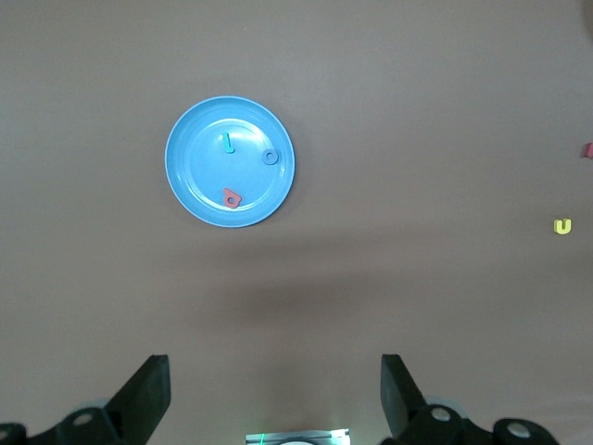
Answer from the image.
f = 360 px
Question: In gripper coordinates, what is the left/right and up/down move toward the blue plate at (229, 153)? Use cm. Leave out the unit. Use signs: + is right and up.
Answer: [-10.0, 14.1]

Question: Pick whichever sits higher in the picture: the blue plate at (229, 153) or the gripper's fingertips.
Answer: the blue plate at (229, 153)

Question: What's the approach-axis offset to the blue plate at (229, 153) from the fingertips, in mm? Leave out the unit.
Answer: 411

